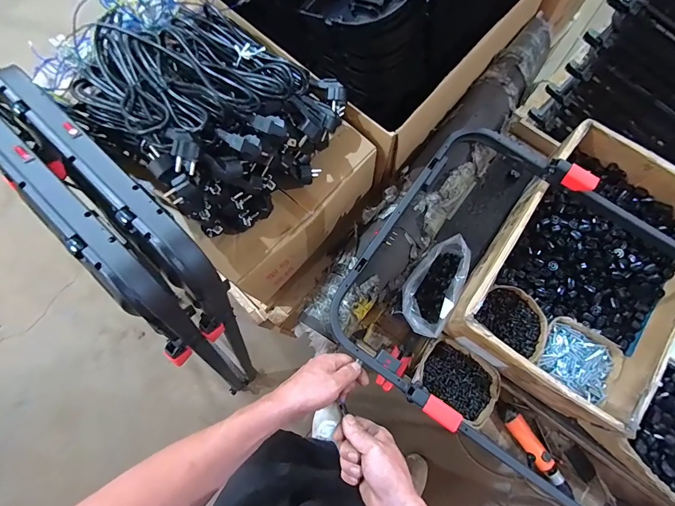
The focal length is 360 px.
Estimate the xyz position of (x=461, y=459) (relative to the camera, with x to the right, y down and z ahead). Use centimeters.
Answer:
(48.0, 79.1, 132.2)

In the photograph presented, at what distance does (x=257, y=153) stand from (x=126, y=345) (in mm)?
1368

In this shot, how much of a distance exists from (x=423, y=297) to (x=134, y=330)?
126.6cm

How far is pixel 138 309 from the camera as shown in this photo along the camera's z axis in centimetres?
50.6

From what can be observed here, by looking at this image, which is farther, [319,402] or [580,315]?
[580,315]

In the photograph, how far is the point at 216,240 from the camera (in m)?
0.601

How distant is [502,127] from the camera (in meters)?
0.721

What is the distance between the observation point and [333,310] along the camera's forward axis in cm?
59.6

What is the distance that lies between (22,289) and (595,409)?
6.427 feet

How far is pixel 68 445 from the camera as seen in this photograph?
1466mm

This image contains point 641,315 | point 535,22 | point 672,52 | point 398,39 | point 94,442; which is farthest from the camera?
point 94,442

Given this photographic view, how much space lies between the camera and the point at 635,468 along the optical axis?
0.609 m

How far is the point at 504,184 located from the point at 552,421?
0.569 metres

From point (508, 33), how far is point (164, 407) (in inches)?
65.20

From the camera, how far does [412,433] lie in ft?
4.794

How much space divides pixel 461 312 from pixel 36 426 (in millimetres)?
1727

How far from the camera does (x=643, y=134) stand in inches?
61.77

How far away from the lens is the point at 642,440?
2.146 feet

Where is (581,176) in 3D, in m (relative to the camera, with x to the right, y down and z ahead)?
(0.434, -0.137, 0.599)

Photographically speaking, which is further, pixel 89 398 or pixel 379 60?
pixel 89 398

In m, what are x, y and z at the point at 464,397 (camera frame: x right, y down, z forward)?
(0.265, 0.298, 0.712)

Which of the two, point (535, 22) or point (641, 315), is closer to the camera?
point (641, 315)

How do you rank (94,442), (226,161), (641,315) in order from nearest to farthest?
(226,161)
(641,315)
(94,442)
